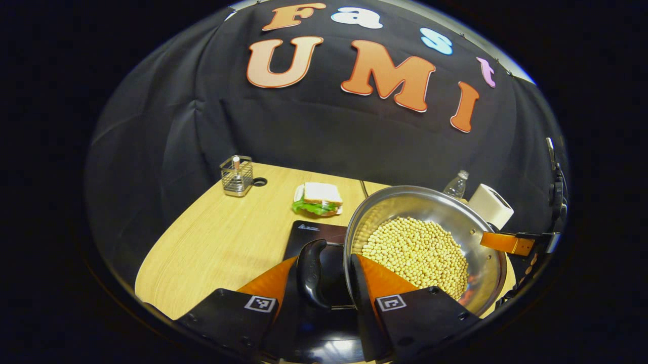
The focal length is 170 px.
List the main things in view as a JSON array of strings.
["wooden table", "metal pan", "beige beans", "sandwich", "small wire basket", "clear bottle", "black curtain", "colored letters", "gripper"]
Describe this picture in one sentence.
A fisheye view shows a gripper over a wooden table with a metal pan of beige beans, a sandwich and a small wire basket, in front of a black curtain bearing the words "Fast UMI".
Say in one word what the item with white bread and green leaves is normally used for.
Eating
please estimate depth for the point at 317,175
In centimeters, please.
around 67.2 centimeters
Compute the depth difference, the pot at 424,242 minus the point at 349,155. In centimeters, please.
around -45.4 centimeters
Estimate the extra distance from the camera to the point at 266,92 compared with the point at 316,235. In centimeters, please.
around 21.9 centimeters
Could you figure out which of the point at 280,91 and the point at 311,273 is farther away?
the point at 280,91
